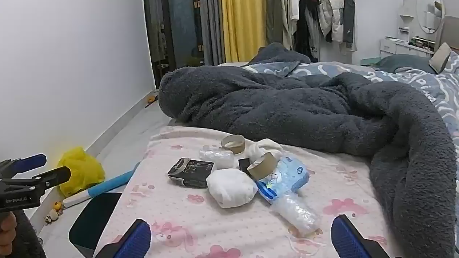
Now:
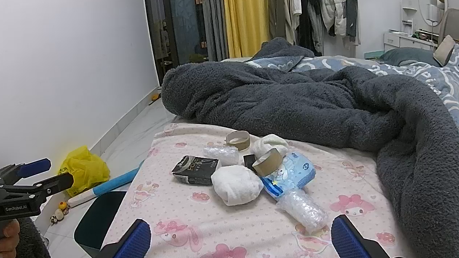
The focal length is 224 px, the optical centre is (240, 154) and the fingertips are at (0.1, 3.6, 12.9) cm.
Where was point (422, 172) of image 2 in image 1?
[414, 176]
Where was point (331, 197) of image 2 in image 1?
[324, 201]
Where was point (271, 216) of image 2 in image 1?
[264, 219]
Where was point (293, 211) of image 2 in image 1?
[287, 214]
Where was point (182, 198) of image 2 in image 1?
[177, 199]
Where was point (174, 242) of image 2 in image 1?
[168, 242]
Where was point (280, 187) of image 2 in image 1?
[274, 190]
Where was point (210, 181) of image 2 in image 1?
[205, 183]
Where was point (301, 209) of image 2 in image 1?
[294, 212]
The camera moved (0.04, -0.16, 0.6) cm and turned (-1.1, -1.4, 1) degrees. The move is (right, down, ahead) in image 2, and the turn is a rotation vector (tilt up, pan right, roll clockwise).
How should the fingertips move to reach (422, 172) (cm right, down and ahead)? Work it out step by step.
In image 1: (414, 176)
Lens distortion: too large to triangulate
Estimated depth ~ 21.0 cm
Right of the camera ~ 22.8 cm
Down from the camera ~ 2.2 cm
From the fingertips = (right, down, depth) - fingertips = (22.8, 2.2, 21.0) - (0.1, 3.6, 12.9) = (22.7, -1.4, 8.1) cm
If I closed now, would that point be between the fingertips? no
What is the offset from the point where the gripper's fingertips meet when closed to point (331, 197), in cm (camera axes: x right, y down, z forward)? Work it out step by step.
In image 1: (324, 201)
Lens distortion: small
With the camera's turn undone = (324, 201) rotated by (1.1, 1.4, -1) degrees = (331, 195)
Disparity in y = 195 - 197 = -2 px, too small to triangulate
Estimated depth ~ 32.1 cm
Right of the camera ~ 14.1 cm
Down from the camera ~ 6.7 cm
From the fingertips = (right, down, depth) - fingertips = (14.1, 6.7, 32.1) - (0.1, 3.6, 12.9) = (14.0, 3.1, 19.2) cm
If I closed now, would that point be between the fingertips? no
